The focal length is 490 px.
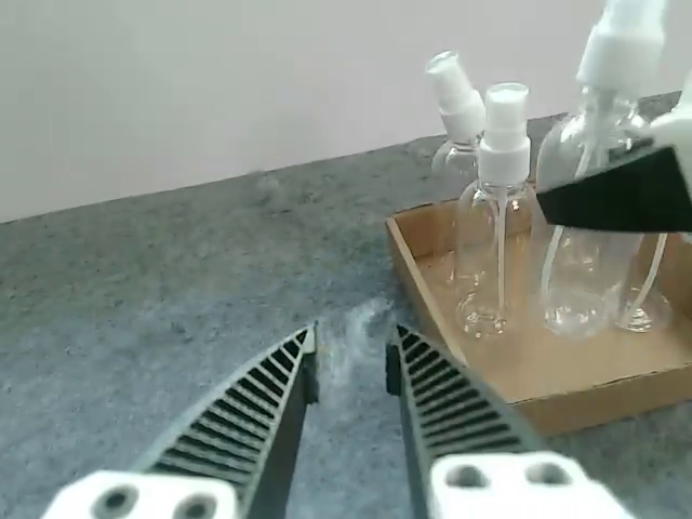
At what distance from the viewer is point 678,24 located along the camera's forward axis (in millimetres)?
448

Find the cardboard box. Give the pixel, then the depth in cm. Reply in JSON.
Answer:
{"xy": [562, 373], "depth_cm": 26.4}

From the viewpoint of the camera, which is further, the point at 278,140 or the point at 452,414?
the point at 278,140

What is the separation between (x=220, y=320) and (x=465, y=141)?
0.643ft

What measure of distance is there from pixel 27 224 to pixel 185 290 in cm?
21.6

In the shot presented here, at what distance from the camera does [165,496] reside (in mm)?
72

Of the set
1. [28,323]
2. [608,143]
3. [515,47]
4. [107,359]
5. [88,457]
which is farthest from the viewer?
[515,47]

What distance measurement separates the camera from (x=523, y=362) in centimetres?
27.3

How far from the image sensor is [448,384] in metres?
0.10

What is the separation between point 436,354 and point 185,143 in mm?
401

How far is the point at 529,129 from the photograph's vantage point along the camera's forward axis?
1.539ft

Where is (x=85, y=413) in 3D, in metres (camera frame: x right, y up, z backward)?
(-0.153, -0.091, -0.288)

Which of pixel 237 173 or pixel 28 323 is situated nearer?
pixel 28 323

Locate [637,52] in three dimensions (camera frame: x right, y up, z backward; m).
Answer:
(0.092, 0.065, -0.154)

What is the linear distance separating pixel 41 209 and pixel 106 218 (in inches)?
3.00

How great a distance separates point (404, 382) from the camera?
105 mm

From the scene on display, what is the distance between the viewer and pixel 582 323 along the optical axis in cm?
21.3

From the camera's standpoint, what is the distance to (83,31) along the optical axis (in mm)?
387
